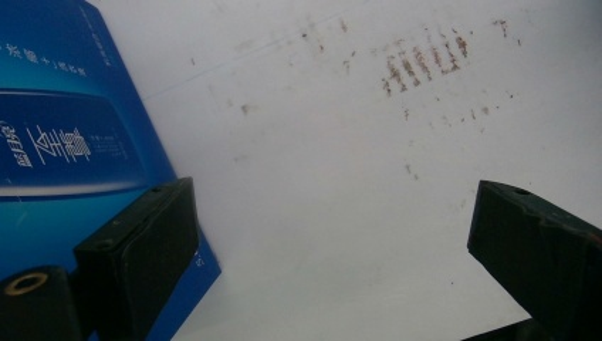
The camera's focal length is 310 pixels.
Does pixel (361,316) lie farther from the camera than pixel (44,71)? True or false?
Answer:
true
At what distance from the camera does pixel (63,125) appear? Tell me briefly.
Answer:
About 0.164 m.
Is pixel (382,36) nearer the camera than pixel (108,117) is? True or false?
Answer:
false
